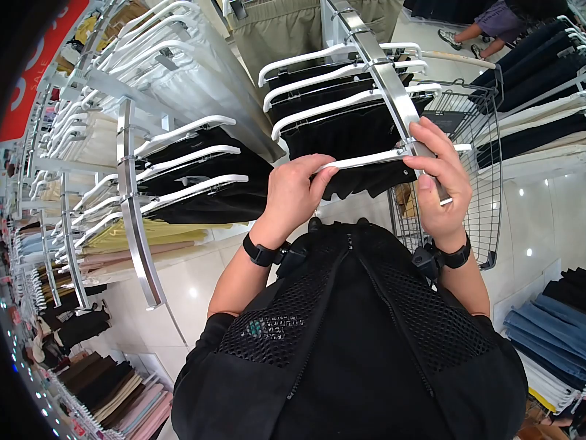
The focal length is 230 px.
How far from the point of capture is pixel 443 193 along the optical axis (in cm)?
22.1

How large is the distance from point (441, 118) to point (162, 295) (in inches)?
41.51

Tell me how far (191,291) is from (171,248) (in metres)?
0.690

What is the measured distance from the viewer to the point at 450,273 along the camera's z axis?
289 millimetres

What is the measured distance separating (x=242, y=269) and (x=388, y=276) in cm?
23.3

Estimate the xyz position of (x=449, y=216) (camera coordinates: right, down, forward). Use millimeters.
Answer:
(181, -5, 216)

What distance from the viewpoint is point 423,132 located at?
0.667 feet

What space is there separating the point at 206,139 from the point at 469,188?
1.676 feet

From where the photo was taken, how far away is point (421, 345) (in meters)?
0.176

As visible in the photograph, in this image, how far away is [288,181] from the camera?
1.044 feet

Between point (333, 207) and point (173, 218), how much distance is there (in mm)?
1071

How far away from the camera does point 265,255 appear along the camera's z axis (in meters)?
0.358

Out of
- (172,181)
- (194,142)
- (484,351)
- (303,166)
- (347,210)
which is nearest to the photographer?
(484,351)

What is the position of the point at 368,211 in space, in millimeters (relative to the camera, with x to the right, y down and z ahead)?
(503, -60, 1445)

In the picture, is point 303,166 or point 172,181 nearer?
point 303,166

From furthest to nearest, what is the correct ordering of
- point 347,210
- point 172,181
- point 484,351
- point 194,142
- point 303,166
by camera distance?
1. point 347,210
2. point 172,181
3. point 194,142
4. point 303,166
5. point 484,351

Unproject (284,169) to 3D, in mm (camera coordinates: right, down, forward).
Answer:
(-13, -74, 325)

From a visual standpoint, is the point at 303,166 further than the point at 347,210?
No

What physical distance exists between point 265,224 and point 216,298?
0.598 ft

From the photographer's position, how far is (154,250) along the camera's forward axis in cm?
103.2

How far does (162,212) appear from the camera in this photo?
0.507 meters

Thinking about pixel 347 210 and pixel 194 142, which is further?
pixel 347 210

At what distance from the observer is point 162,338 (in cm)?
170.5
